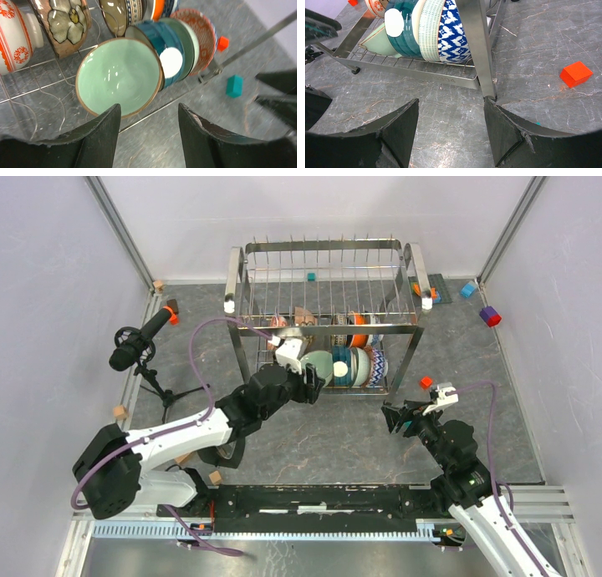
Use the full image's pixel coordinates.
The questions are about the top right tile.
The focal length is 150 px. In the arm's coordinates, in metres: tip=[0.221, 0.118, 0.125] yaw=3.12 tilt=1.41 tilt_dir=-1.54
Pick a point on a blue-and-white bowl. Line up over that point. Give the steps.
Blue-and-white bowl: pixel (454, 34)
Going straight down, the gripper lands at: (474, 129)
Error right in the picture: about 0.003 m
Error up in the picture: about 0.090 m
Picture right, in the arm's axes = (cos(yaw), sin(yaw)) = (cos(3.12), sin(3.12)) = (-1.000, 0.022)
Picture up, in the arm's axes = (-sin(yaw), cos(yaw)) = (-0.022, -1.000)
Move = error right * picture right + error up * picture up = 0.003 * (-1.000, 0.022) + 0.090 * (-0.022, -1.000) = (-0.005, -0.090) m
Goal = tip + move = (0.221, 0.118) + (-0.005, -0.090) = (0.216, 0.028) m
Distance to move = sqrt((-0.005)^2 + (-0.090)^2) = 0.090 m
Lined up before moving (within 0.02 m)? 0.090 >= 0.02, so no
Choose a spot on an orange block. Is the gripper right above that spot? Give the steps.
Orange block: pixel (575, 74)
Going straight down, the gripper lands at: (474, 129)
Error right in the picture: about 0.155 m
Error up in the picture: about 0.058 m
Picture right, in the arm's axes = (cos(yaw), sin(yaw)) = (cos(3.12), sin(3.12)) = (-1.000, 0.022)
Picture up, in the arm's axes = (-sin(yaw), cos(yaw)) = (-0.022, -1.000)
Move = error right * picture right + error up * picture up = 0.155 * (-1.000, 0.022) + 0.058 * (-0.022, -1.000) = (-0.156, -0.055) m
Goal = tip + move = (0.221, 0.118) + (-0.156, -0.055) = (0.065, 0.063) m
Distance to move = sqrt((-0.156)^2 + (-0.055)^2) = 0.165 m
Lined up (within 0.02 m)? 0.165 >= 0.02, so no
